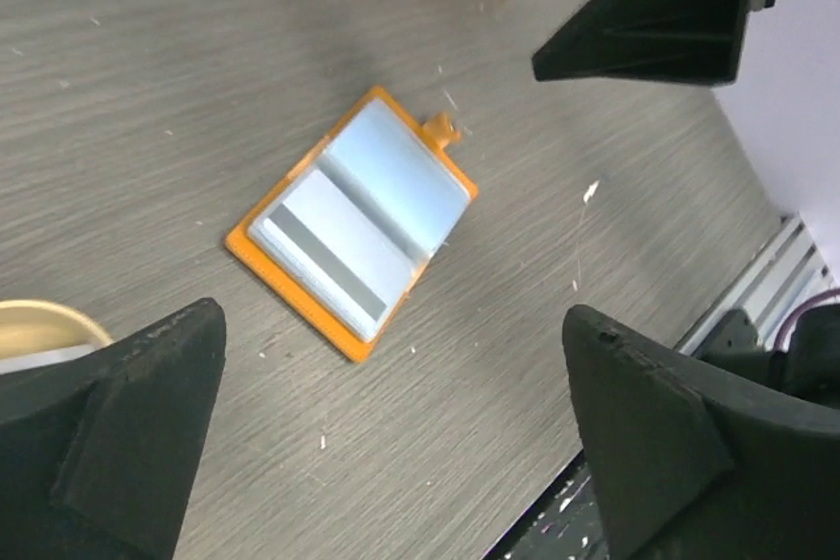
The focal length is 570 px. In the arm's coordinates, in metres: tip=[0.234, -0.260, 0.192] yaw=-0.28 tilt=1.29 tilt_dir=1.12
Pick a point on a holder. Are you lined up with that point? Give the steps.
Holder: at (357, 223)
Going straight down, the gripper lands at: (220, 389)
Gap right in the image ≈ 0.067 m
Gap up in the image ≈ 0.100 m
Image right, in the arm's axes = (cos(yaw), sin(yaw)) = (cos(-0.28), sin(-0.28)) = (0.961, -0.276)
Image up, in the arm's axes = (-sin(yaw), cos(yaw)) = (0.276, 0.961)
Move = gap right × image right + gap up × image up = 0.067 × (0.961, -0.276) + 0.100 × (0.276, 0.961) = (0.092, 0.078) m
Target = tip + move = (0.234, -0.260) + (0.092, 0.078) = (0.326, -0.182) m
Distance to move = √(0.092² + 0.078²) = 0.121 m
Lined up (within 0.02 m)? 0.121 ≥ 0.02, so no
